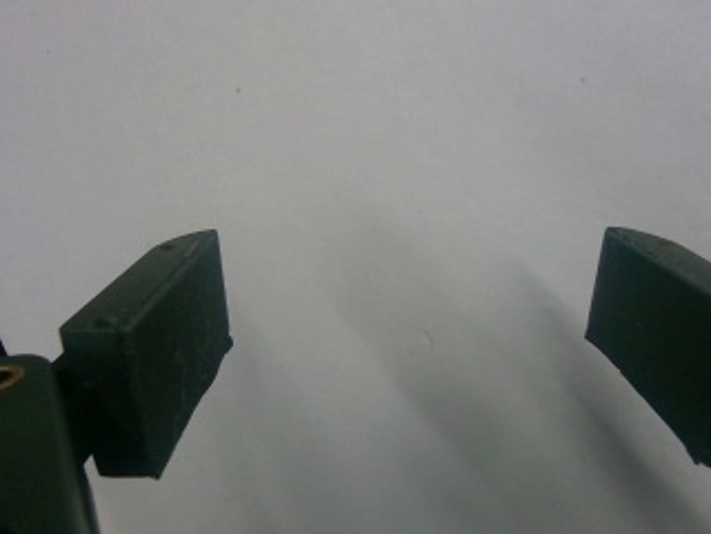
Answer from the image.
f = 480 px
Q1. What is the true 3D distance from the surface at (469, 25) to the surface at (498, 132), in inches?
A1. 1.6

Q2. What is the distance between the camera and the surface at (469, 25), in inches?
A2. 6.1

Q3. Need to know how much deeper the surface at (498, 132) is than the surface at (658, 428). Give it in inches.
A3. 1.4

Q4. What's the straight distance from the surface at (245, 123) over to the surface at (658, 428), in inches?
A4. 5.8

Q5. Say which is nearer to the lens: the surface at (307, 294) or the surface at (245, 123).
A5. surface at (307, 294)

Q6. How far into the scene is the surface at (458, 163), counting from the camera, in inches?
A6. 5.5

